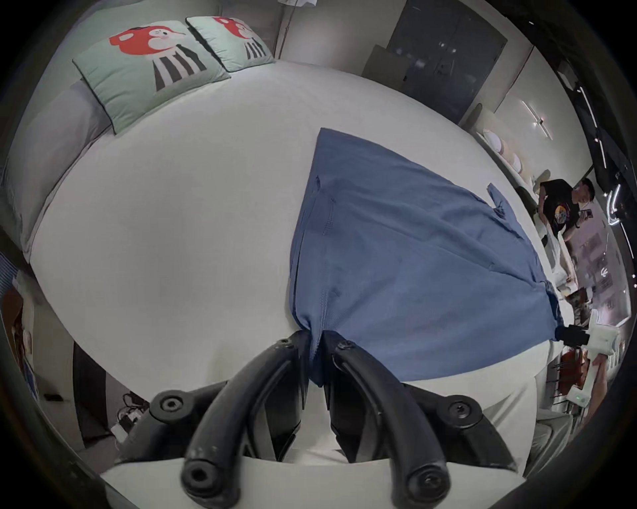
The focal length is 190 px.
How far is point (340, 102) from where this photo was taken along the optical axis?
14.62 inches

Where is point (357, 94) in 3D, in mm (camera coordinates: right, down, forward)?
(126, -524, 465)

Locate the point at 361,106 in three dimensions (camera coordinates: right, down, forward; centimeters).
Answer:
(11.4, -39.4, 39.4)

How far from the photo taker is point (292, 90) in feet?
1.166

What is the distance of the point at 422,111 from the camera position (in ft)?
2.134

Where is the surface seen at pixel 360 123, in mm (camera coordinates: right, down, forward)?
(85, -269, 321)

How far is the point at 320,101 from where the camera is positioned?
0.346m

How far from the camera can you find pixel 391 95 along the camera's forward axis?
2.146 feet

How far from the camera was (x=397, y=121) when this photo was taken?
0.401m

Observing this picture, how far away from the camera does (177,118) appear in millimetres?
234

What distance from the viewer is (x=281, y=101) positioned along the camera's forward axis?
30.7cm

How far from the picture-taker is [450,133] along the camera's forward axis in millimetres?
592
